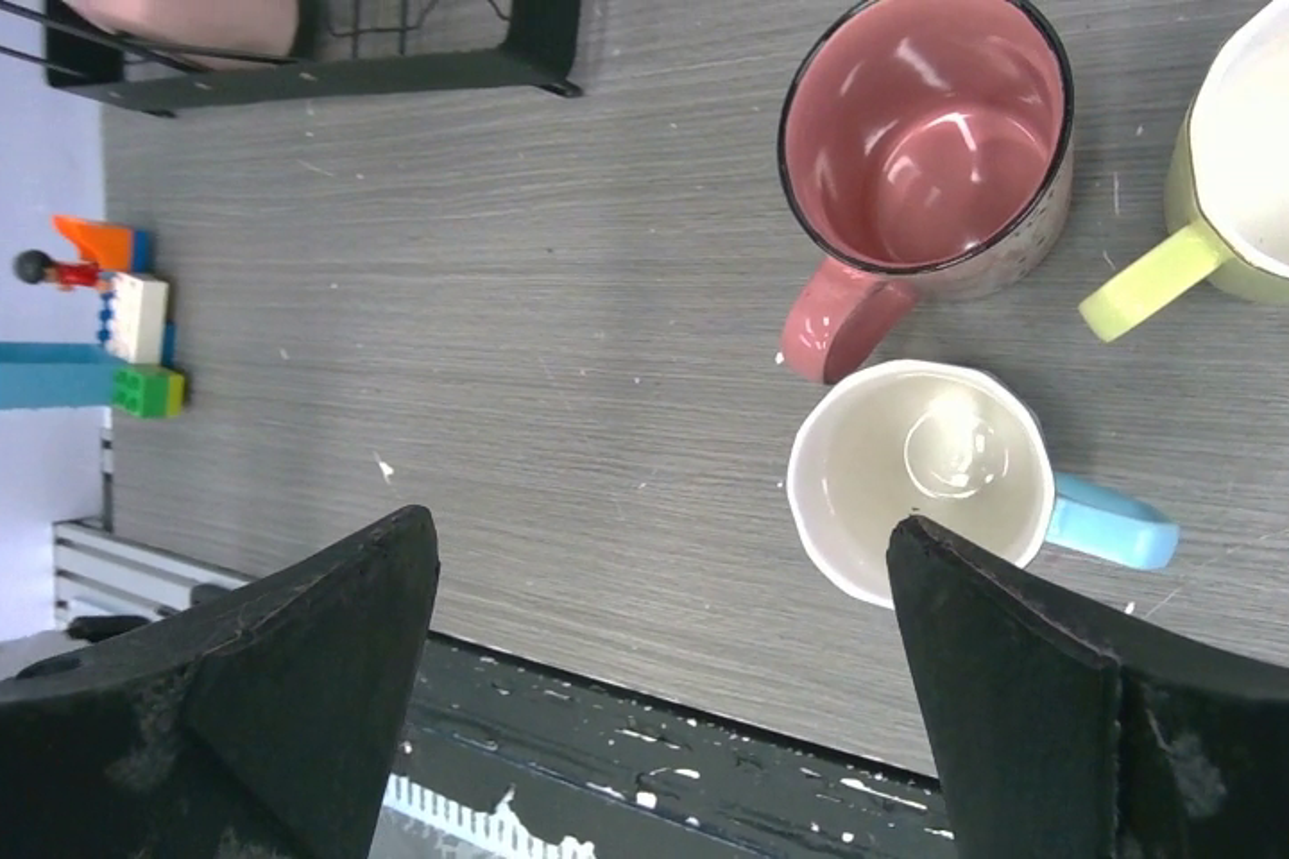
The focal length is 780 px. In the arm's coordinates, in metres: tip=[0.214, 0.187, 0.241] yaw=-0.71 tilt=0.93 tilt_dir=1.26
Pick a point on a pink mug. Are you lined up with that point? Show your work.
Pink mug: at (930, 99)
Where the gripper would land if lowered straight down: (853, 471)
Gap right in the image ≈ 0.018 m
Gap up in the image ≈ 0.145 m
Image right, in the arm's axes = (cos(yaw), sin(yaw)) = (cos(-0.71), sin(-0.71)) = (0.758, -0.652)
Image up, in the arm's axes = (-sin(yaw), cos(yaw)) = (0.652, 0.758)
Move = gap right × image right + gap up × image up = 0.018 × (0.758, -0.652) + 0.145 × (0.652, 0.758) = (0.108, 0.098) m
Target = tip + move = (0.214, 0.187) + (0.108, 0.098) = (0.322, 0.285) m
Distance to move = √(0.108² + 0.098²) = 0.146 m
Lined up (within 0.02 m)? 0.146 ≥ 0.02, so no
